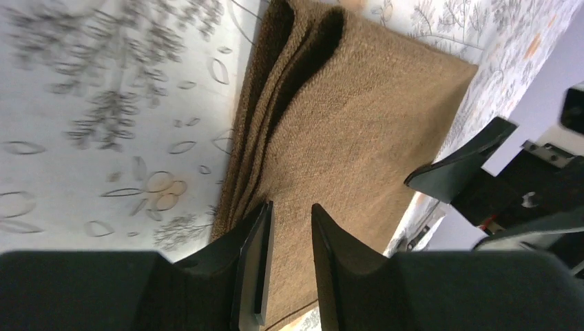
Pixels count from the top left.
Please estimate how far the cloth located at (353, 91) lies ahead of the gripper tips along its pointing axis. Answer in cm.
3.9 cm
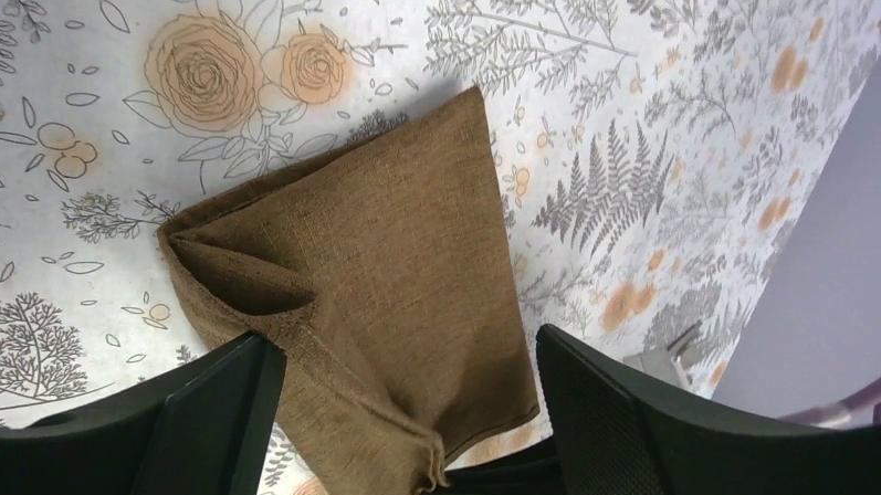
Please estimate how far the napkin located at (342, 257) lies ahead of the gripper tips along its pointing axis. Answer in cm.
6.2 cm
